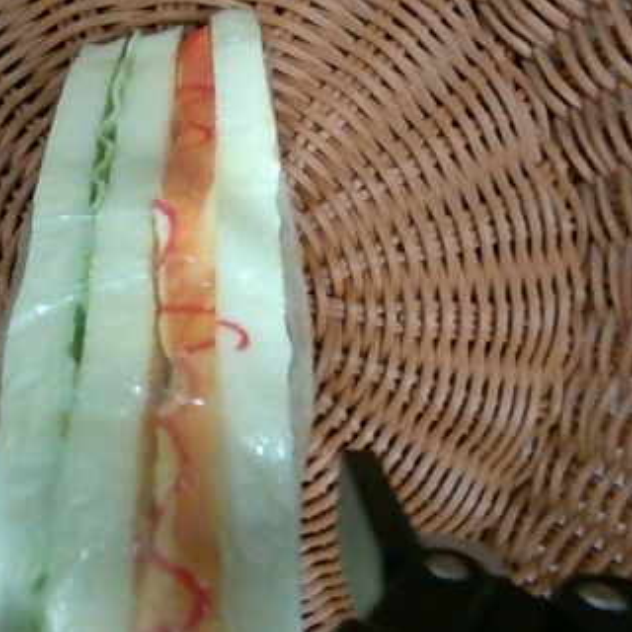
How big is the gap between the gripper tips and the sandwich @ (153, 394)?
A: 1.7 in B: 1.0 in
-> A
